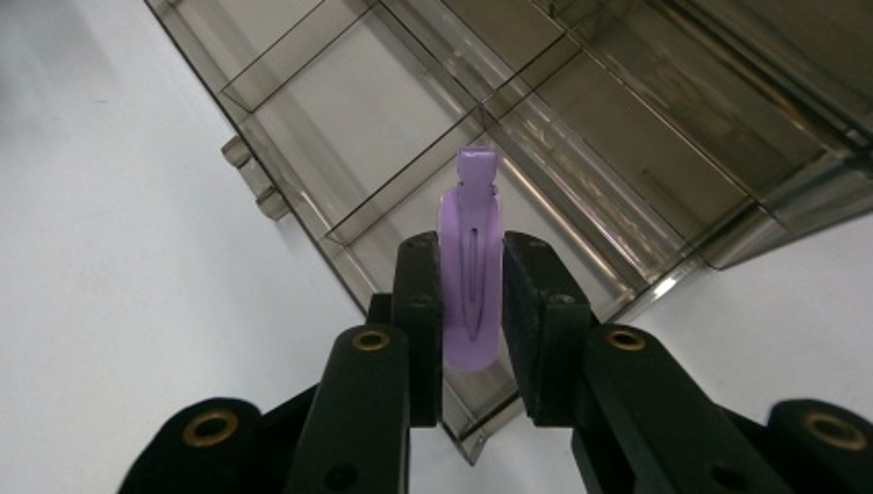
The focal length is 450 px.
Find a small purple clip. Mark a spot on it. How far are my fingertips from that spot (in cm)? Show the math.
Where the fingertips would meet: pixel (471, 272), depth ≈ 11.2 cm
Small purple clip: pixel (470, 225), depth ≈ 8.9 cm
Forward = object depth - fingertip depth = 8.9 - 11.2 = -2.3 cm
Right of the fingertips ≈ -0.2 cm
Down from the fingertips ≈ -1.1 cm
Total distance = √(forward² + right² + down²) = √((-2.3)² + (-0.2)² + (-1.1)²) = 2.6 cm
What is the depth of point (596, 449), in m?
0.07
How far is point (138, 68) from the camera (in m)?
0.20
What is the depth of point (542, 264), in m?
0.09
